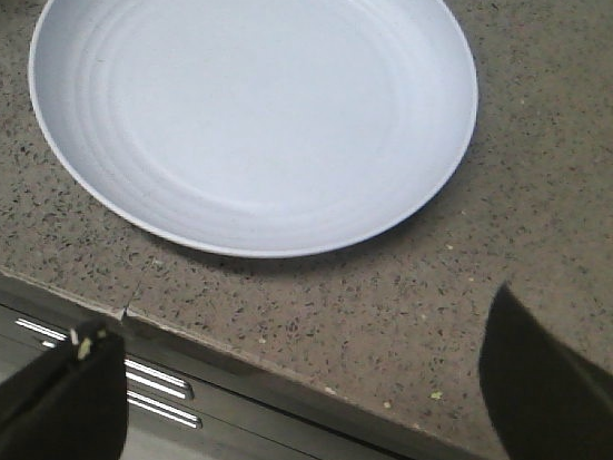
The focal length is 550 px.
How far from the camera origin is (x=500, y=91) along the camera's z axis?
33.0 centimetres

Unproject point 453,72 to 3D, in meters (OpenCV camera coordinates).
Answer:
(0.080, -0.086, 0.299)

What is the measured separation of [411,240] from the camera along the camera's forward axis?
0.279m

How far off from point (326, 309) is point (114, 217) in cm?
11.1

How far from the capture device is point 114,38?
298 mm

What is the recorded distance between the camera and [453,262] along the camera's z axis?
0.905 ft

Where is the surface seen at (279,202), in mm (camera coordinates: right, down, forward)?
(-13, -14, 273)

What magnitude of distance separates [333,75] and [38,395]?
26.2 cm

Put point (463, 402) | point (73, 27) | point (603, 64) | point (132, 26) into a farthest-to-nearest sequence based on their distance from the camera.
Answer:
point (603, 64)
point (132, 26)
point (73, 27)
point (463, 402)

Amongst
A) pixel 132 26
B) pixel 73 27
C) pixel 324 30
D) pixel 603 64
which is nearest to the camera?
pixel 73 27

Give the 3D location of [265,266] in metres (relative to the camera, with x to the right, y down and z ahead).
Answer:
(-0.020, 0.017, 0.262)

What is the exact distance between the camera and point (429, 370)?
0.822 ft

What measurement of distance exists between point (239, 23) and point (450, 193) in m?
0.158

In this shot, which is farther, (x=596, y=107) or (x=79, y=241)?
(x=596, y=107)

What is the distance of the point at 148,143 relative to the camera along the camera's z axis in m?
0.278

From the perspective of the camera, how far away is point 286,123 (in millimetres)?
295

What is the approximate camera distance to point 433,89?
0.996ft

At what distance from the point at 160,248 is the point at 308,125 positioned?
4.07 inches

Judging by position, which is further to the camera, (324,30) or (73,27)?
(324,30)

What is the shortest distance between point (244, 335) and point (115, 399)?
5.35 inches

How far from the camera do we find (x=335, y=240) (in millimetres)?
244

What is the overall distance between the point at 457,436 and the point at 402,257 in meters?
0.082

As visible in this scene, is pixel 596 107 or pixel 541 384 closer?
pixel 541 384
